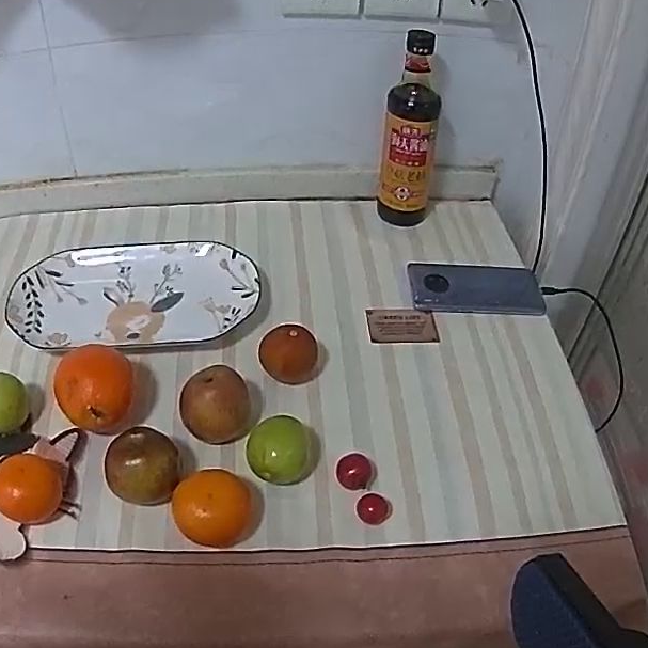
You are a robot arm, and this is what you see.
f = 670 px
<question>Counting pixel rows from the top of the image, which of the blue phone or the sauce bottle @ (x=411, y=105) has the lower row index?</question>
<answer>the sauce bottle</answer>
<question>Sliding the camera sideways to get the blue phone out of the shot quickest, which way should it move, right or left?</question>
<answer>left</answer>
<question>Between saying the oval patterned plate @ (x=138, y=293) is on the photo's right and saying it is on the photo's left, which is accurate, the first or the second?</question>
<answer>the second</answer>
